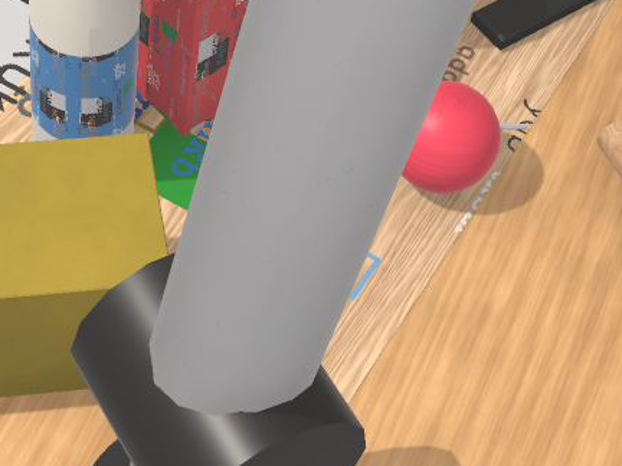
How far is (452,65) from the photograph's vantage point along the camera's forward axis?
1.097 m

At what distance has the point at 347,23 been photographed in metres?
0.541

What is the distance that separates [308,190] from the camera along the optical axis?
60.0 centimetres

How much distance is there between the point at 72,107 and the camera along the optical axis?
94.9cm

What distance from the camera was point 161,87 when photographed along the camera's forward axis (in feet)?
3.364

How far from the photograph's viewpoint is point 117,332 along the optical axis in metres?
0.737

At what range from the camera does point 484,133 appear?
99.3cm

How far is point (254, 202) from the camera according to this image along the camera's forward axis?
24.11 inches
